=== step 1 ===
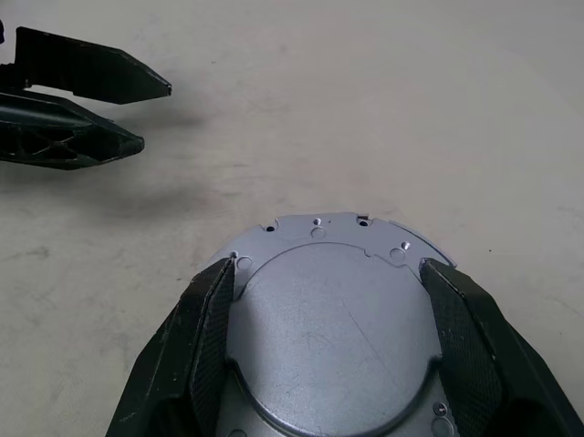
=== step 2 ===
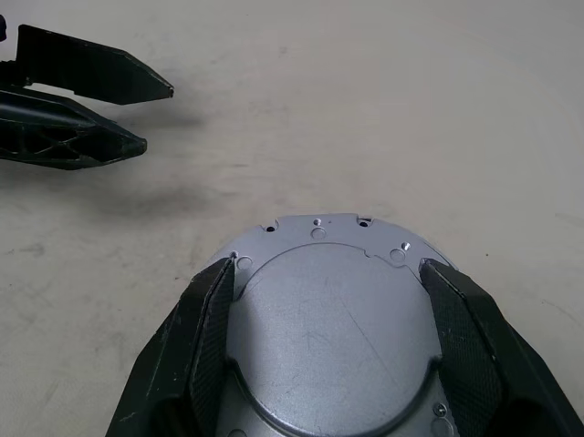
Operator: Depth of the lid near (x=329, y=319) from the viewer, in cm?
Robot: 9 cm.
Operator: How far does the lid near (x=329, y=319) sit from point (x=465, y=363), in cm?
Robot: 3 cm.
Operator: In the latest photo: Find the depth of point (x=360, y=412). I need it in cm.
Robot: 8 cm.
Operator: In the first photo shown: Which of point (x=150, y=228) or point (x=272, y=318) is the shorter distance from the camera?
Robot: Point (x=272, y=318).
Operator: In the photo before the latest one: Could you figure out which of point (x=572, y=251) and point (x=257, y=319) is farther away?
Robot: Point (x=572, y=251).
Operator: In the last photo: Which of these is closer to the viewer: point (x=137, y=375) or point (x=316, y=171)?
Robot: Point (x=137, y=375).
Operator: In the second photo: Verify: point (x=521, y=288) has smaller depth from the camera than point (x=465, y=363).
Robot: No.
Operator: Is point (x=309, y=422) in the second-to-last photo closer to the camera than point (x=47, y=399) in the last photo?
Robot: Yes.
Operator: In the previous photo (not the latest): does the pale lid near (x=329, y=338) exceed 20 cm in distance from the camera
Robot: No.
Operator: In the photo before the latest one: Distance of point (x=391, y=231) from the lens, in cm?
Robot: 12 cm.
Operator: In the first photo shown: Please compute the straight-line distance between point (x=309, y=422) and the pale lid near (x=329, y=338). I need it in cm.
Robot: 2 cm.
